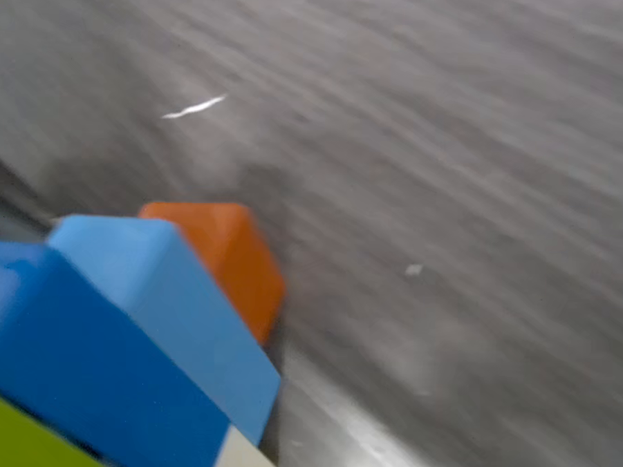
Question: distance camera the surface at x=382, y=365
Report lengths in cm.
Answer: 11.9 centimeters

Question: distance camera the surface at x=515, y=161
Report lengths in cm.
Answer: 10.6 centimeters

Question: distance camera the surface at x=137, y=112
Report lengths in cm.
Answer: 15.8 centimeters

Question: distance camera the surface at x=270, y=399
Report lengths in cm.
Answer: 12.2 centimeters

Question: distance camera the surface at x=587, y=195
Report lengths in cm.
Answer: 10.0 centimeters

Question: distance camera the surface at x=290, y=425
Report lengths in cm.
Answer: 13.0 centimeters

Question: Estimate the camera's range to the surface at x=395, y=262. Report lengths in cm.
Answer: 11.8 centimeters

